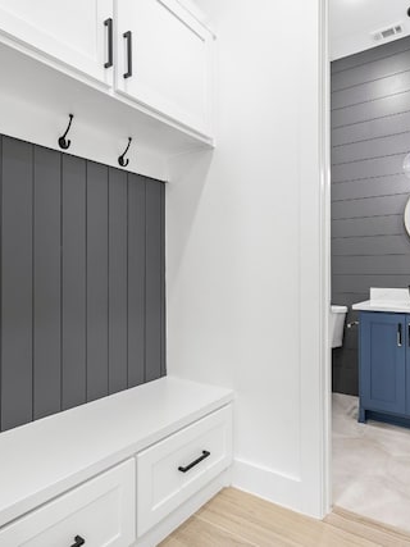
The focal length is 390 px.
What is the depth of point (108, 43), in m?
1.411
